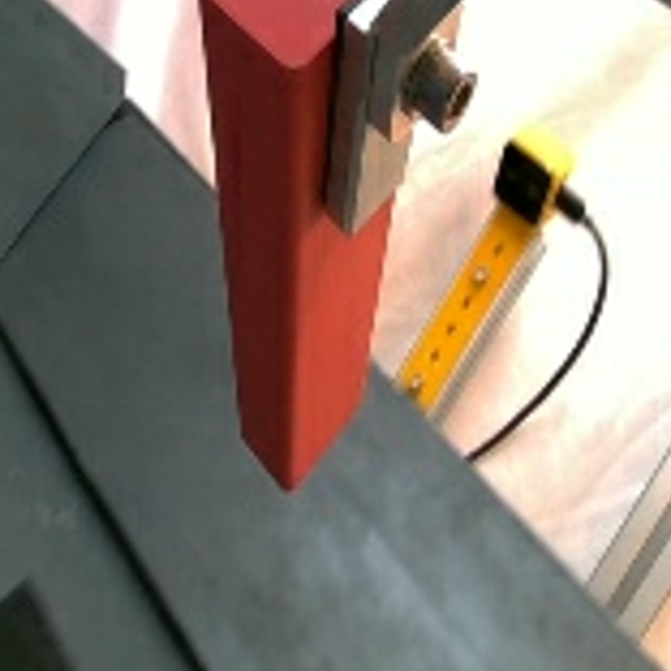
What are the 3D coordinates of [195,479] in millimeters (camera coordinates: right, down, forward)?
(-88, 67, 421)

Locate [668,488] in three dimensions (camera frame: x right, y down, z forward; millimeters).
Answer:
(217, 74, 472)

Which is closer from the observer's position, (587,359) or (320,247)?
(320,247)

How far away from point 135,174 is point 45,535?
0.29 meters

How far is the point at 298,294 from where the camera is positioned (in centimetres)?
15.6

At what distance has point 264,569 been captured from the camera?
0.40 meters

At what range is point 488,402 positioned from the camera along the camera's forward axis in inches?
22.55

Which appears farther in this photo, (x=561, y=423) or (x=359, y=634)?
(x=561, y=423)

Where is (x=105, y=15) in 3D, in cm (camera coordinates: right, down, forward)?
(-27.8, -29.2, 77.4)

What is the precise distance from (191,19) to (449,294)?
382 mm

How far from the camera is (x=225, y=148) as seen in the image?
0.14m

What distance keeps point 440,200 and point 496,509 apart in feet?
0.75

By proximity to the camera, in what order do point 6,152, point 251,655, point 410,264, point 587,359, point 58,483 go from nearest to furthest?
point 251,655, point 58,483, point 6,152, point 587,359, point 410,264

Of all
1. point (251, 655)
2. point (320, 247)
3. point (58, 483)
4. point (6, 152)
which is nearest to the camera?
point (320, 247)

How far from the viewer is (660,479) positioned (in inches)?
18.94

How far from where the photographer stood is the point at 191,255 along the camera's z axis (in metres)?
0.53

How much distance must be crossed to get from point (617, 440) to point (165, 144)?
1.368 ft

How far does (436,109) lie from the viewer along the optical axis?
113 millimetres

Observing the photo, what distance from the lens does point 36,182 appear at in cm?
52.9

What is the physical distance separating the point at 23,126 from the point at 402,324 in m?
0.34

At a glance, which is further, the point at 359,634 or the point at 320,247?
the point at 359,634

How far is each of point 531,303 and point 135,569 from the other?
13.89 inches

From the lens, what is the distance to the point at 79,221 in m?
0.53
